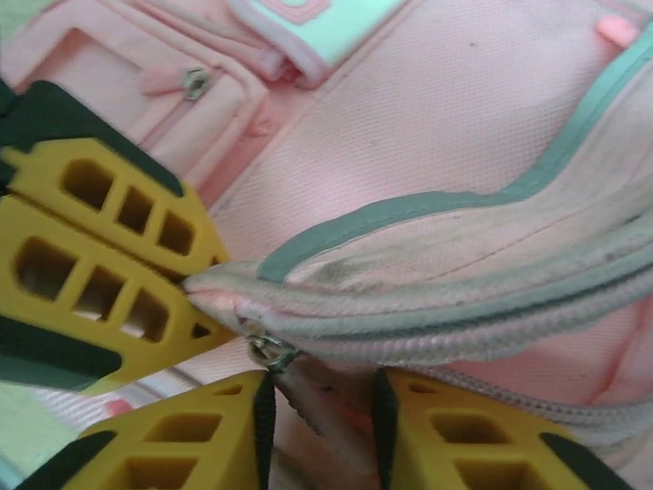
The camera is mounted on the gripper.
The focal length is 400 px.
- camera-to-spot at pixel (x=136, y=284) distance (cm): 8.1
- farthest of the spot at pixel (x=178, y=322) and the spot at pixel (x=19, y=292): spot at pixel (x=178, y=322)
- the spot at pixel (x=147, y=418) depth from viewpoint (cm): 6.8
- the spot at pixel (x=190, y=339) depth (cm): 9.1
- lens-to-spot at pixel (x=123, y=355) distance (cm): 7.9
